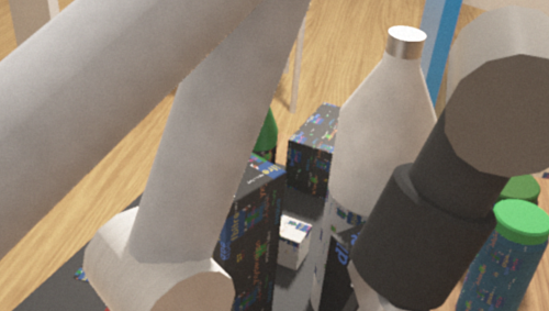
Q1. camera to point <244, 160> distance pls
Measure in inches. Leave out the unit.
A1. 13.4

Q2. between point <124, 156> and the jar at pixel <504, 267> which is further from camera
A2. point <124, 156>

Q3. Depth of the box at pixel <313, 152> from the viewer? Measure in inches. Leave out the unit.
A3. 30.3

Q4. What's the distance from my viewpoint to point <279, 88>? Measure in inches. Leave out the unit.
A4. 104.3

Q5. What's the distance from my viewpoint to point <275, 240>? Measure in inches. Leave out the unit.
A5. 21.2

Q6. Estimate depth: point <211, 113>. Measure in inches. Leave out the unit.
A6. 12.5

Q7. Taking depth into account, what's the distance between the box at pixel <313, 152> and the jar at pixel <504, 267>? Measure in inches. Leave out the unit.
A7. 11.6

Q8. I want to know how far point <484, 145> is from point <124, 156>. Measure in inches. Leave out the unit.
A8. 75.4

